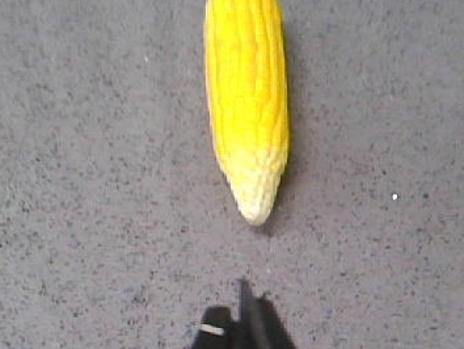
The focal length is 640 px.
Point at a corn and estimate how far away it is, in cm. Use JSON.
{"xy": [244, 40], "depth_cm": 38.2}
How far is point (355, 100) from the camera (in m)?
0.42
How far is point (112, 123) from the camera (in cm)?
40.1
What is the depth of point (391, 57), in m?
0.45
